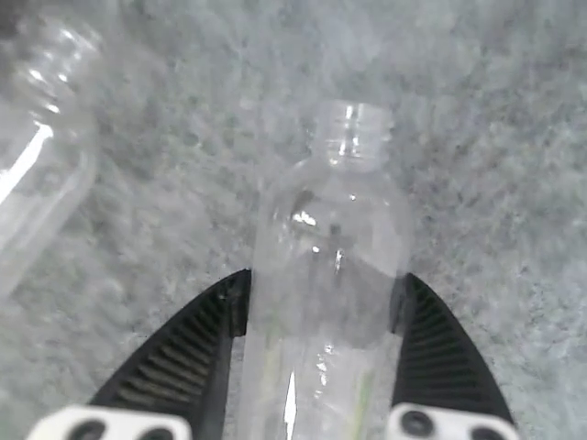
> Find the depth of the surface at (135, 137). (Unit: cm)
11.2 centimetres
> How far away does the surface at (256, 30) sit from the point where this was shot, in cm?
10.3 centimetres
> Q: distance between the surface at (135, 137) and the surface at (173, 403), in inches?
2.7 inches
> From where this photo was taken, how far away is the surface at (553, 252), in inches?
5.0 inches
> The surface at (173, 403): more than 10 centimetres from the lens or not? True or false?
False
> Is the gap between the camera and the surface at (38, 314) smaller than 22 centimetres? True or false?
True
